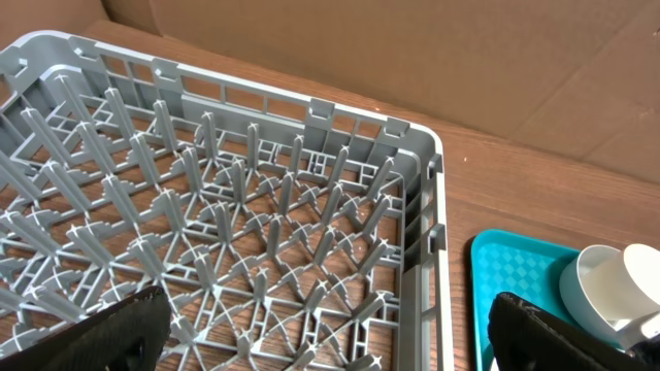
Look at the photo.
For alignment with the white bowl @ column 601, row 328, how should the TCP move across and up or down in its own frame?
30.9 centimeters right; 24.0 centimeters down
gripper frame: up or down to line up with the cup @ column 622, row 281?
Down
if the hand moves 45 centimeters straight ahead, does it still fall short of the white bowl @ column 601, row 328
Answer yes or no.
No
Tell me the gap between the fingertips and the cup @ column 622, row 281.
43.0 centimeters
